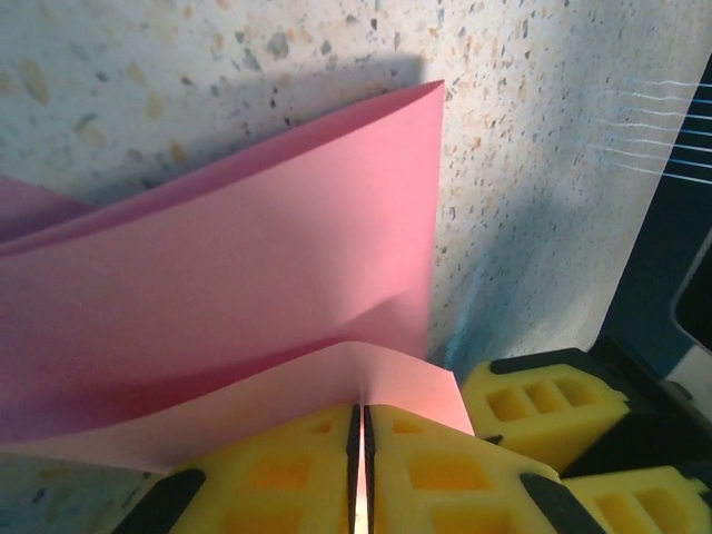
**how much distance between gripper fingers and the pink paper located at <362, 373>
Answer in a sentence.**
Measured from the fingertips, the pink paper located at <362, 373> is 1.4 cm away.

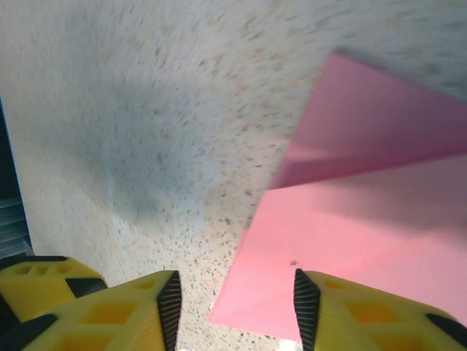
**how much distance between gripper fingers and the pink paper located at <372, 126>
Answer in a sentence.**
Measured from the fingertips, the pink paper located at <372, 126> is 7.7 cm away.

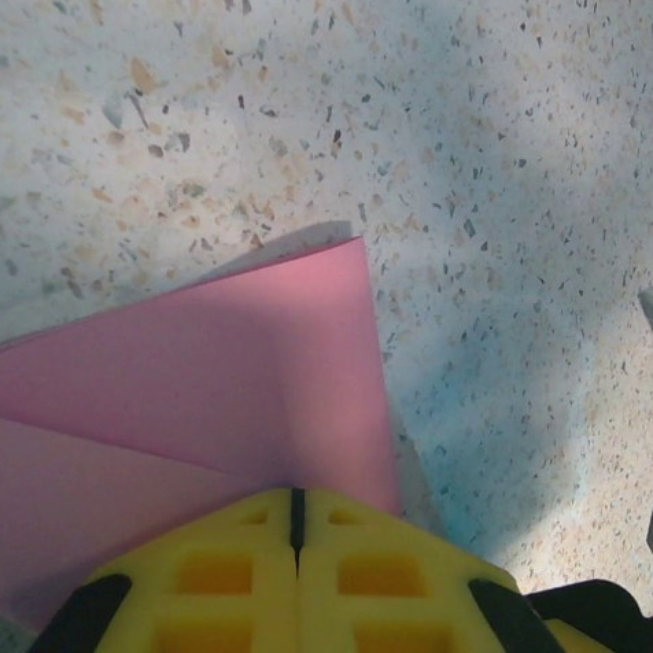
**how much distance between gripper fingers and the thin pink-red paper sheet located at <14, 464>
Answer in a sentence.**
Measured from the fingertips, the thin pink-red paper sheet located at <14, 464> is 4.8 cm away.

